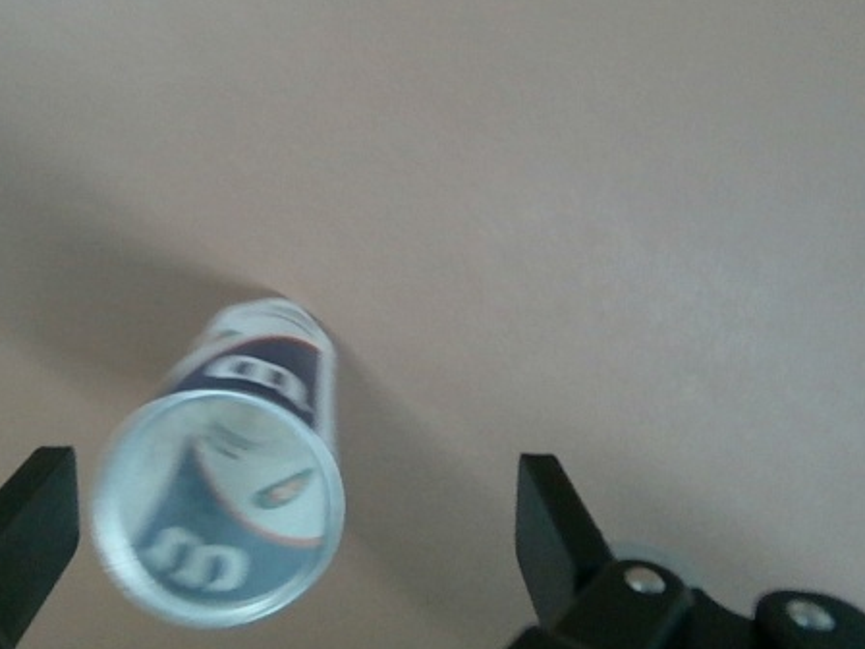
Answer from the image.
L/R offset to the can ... left: 0.035 m
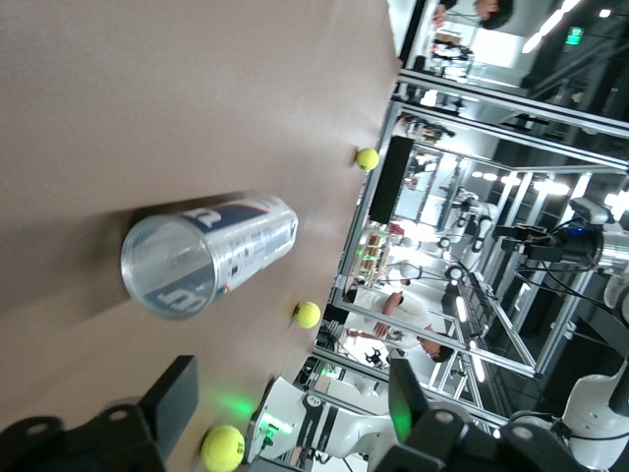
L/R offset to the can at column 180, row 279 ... left: 0.090 m
